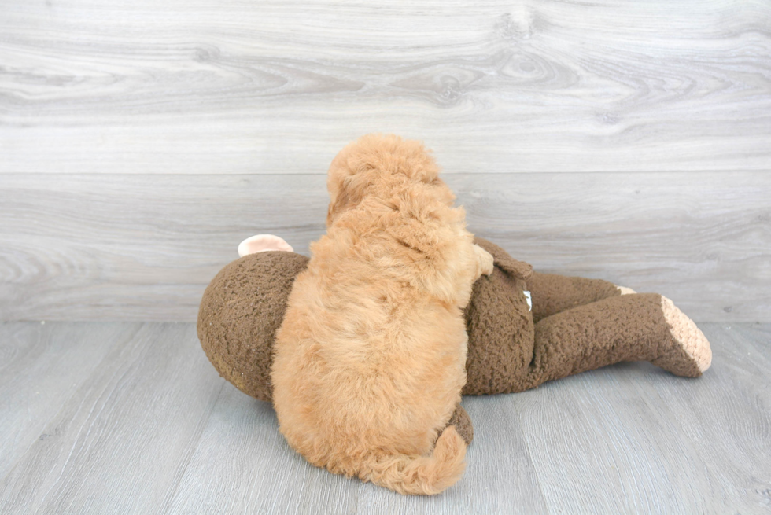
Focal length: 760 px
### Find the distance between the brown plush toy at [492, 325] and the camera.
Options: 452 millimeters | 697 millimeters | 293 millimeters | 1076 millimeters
697 millimeters

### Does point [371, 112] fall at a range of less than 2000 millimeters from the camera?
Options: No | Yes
Yes

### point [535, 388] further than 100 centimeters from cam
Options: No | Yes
No

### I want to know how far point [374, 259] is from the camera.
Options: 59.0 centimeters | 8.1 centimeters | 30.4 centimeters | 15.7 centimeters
59.0 centimeters

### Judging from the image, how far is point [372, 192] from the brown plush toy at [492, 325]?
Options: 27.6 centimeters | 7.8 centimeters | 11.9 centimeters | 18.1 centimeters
18.1 centimeters

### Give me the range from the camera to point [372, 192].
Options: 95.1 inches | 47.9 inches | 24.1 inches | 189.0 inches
24.1 inches

